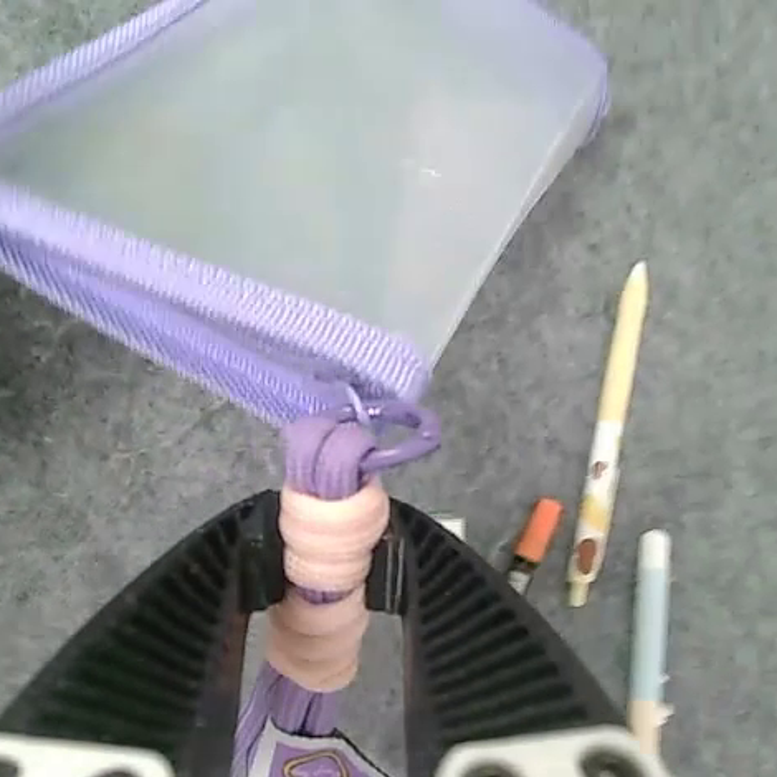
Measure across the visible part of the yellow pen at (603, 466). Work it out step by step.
Physical span ~ 15.1 cm
Opposite edges: (578, 605), (642, 261)
Span in pixels = sqrt((642 - 578)**2 + (605 - 261)**2) = 350 px
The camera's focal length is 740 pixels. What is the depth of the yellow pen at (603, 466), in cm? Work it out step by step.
Distance = focal length * physical span / span in pixels = 740 * 15.1 / 350 = 31.9 cm
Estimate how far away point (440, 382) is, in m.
0.305
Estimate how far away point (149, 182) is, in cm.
25.1
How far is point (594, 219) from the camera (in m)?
0.324
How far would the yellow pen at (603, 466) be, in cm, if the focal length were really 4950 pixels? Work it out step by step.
Distance = focal length * physical span / span in pixels = 4950 * 15.1 / 350 = 213.6 cm
